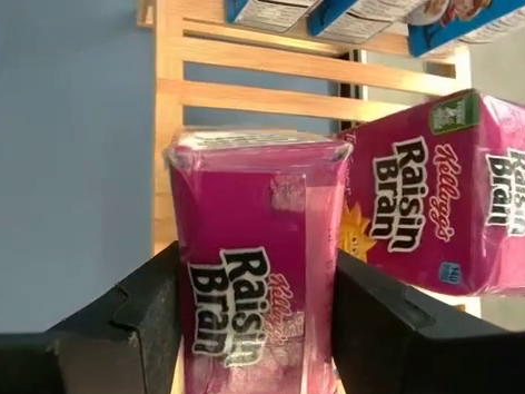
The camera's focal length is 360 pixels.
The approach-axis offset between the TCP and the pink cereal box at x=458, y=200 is 2.1 centimetres.
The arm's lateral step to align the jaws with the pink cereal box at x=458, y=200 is 7.1 centimetres to the right.
